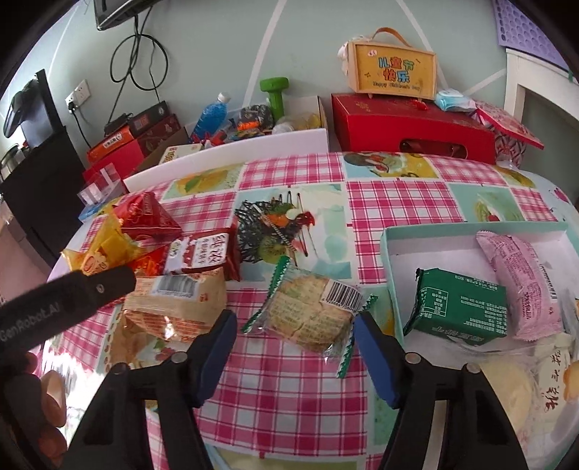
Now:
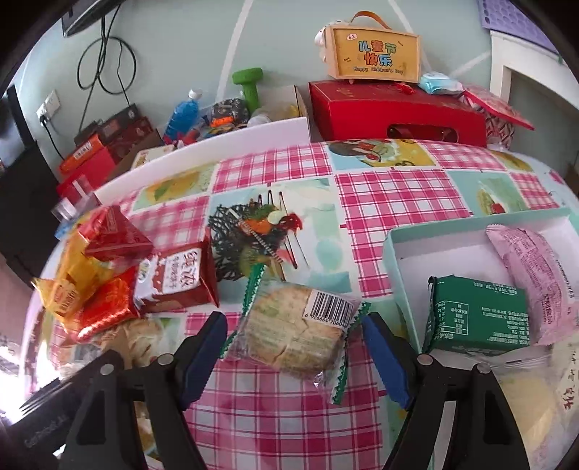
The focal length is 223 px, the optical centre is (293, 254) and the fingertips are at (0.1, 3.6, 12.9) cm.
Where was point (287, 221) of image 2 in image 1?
[302, 217]
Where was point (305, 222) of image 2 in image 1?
[317, 220]
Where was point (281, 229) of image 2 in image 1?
[297, 224]
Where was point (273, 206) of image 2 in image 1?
[291, 204]
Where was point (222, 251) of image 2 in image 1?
[244, 239]
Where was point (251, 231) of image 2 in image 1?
[271, 224]
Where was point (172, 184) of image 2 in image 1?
[201, 179]
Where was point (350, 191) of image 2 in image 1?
[358, 196]
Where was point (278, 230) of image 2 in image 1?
[294, 225]
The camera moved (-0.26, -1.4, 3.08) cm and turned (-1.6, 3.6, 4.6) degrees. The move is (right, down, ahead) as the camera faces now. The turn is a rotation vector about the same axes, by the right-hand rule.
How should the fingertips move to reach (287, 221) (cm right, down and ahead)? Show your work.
Same point in image 1: (302, 217)
Lens distortion: small
With the camera's turn undone = (302, 217) rotated by (1.6, -3.6, -4.6) degrees = (285, 211)
Parallax in y = 211 − 221 = -10 px
Pixels from centre = 211 − 254 = -43 px
Depth = (focal length × move down − pixels from centre × move ahead) ÷ parallax = (223 × (-1.4) − (-43) × 3.08) ÷ (-10) = (-312.2 − (-132.44)) ÷ (-10) = -179.76 ÷ (-10) = 18.0 cm
Right of the camera = (x − centre x) × depth ÷ focal length = (287 − 293) × 18.0 ÷ 223 = -0.5 cm
Down from the camera = (y − centre y) × depth ÷ focal length = (221 − 254) × 18.0 ÷ 223 = -2.7 cm
From the fingertips = (right, down, depth) − fingertips = (-0.5, -2.7, 18.0) − (0.1, 3.6, 12.9) = (-0.6, -6.3, 5.1) cm
Would closing now pinch that exact spot? no
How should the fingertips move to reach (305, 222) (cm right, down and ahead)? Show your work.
Same point in image 1: (317, 220)
Lens distortion: small
With the camera's turn undone = (317, 220) rotated by (1.6, -3.6, -4.6) degrees = (300, 213)
Parallax in y = 213 − 222 = -9 px, too small to triangulate
Estimated depth ≈ 17.9 cm
Right of the camera = (x − centre x) × depth ÷ focal length = (305 − 293) × 17.9 ÷ 223 = 1.0 cm
Down from the camera = (y − centre y) × depth ÷ focal length = (222 − 254) × 17.9 ÷ 223 = -2.6 cm
From the fingertips = (right, down, depth) − fingertips = (1.0, -2.6, 17.9) − (0.1, 3.6, 12.9) = (0.9, -6.2, 5.0) cm
Would closing now pinch that exact spot? no
